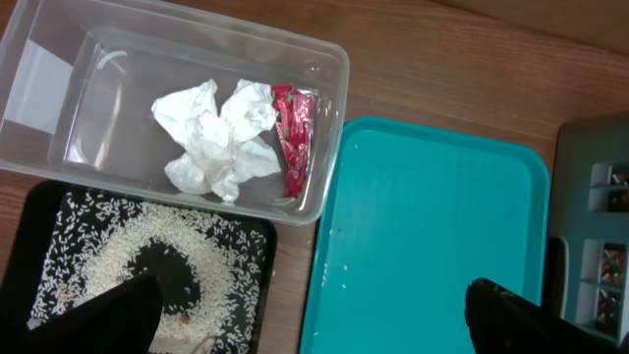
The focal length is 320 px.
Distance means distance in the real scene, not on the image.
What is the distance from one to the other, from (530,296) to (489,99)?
274 mm

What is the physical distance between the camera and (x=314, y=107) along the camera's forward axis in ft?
1.28

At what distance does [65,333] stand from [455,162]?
1.466ft

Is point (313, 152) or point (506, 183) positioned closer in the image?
point (313, 152)

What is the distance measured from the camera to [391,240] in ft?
1.35

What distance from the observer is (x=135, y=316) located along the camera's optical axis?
0.268 ft

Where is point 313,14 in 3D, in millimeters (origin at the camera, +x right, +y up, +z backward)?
(-3, 224, -435)

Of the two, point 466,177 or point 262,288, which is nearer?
point 262,288

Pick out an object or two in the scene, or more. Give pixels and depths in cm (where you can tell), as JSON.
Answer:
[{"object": "napkin", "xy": [221, 138], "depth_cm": 35.7}, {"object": "clear tub", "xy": [59, 59]}, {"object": "rice", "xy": [108, 257], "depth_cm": 37.0}, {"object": "black tray", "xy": [39, 212], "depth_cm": 36.1}]

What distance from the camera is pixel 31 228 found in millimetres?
357

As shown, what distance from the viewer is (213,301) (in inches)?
14.92

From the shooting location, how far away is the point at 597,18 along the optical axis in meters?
0.43

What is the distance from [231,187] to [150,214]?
0.367 feet

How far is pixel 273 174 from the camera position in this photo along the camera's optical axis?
395 millimetres

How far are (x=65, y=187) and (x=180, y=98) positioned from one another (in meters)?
0.17

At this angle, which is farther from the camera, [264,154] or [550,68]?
[550,68]

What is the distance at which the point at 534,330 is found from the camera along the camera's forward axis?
6.7 cm

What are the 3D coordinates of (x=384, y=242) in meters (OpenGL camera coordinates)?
(0.089, -0.082, -0.411)
